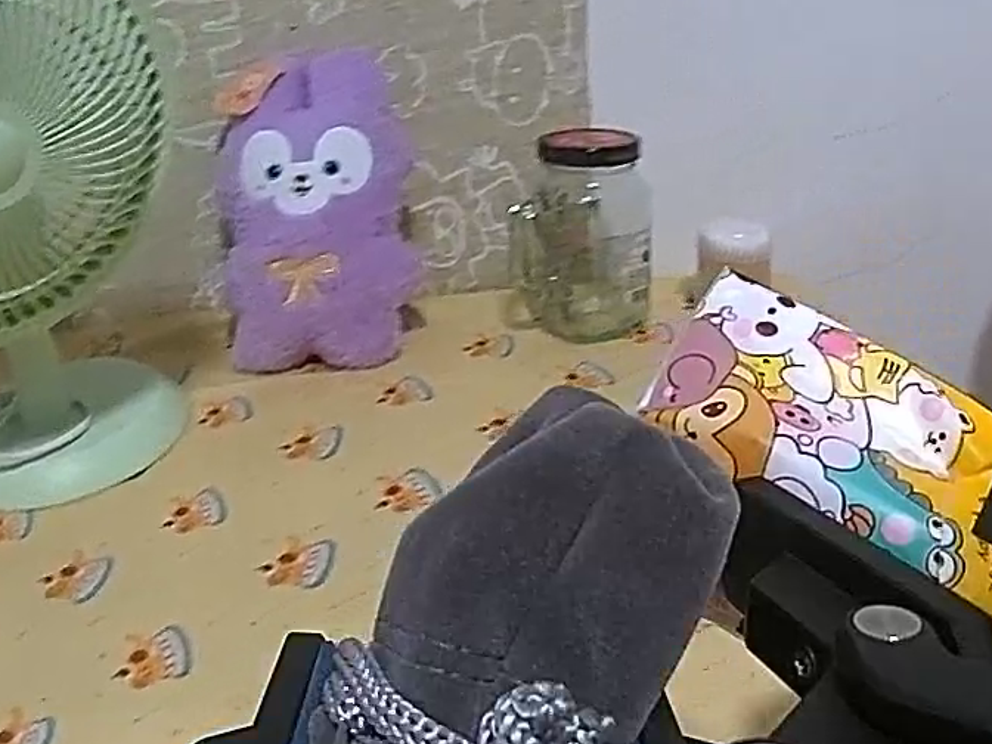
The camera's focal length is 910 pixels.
> Would the purple plush toy lead if the purple plush toy and the grey drawstring pouch got reeled in toward the camera together?
No.
> Suppose a life-size photo of the grey drawstring pouch is scaled to the real-world size of the purple plush toy. Does it get reduced?
No.
> If the camera image is displayed rotated a half-turn, which side, right or left, would the grey drawstring pouch be on relative to the purple plush toy?
Left.
> To make the purple plush toy bump the grey drawstring pouch by a sideways shove, should the shove go rightward or leftward, as the camera sees it?
Rightward.
> In pixel coordinates where y counts downward from the top row, which of the grey drawstring pouch or the purple plush toy has the smaller y value?
The purple plush toy.
> If the purple plush toy and the grey drawstring pouch were each packed in a box cut exactly to size, which box would the grey drawstring pouch go into, the smaller box or the bigger box?
The smaller box.
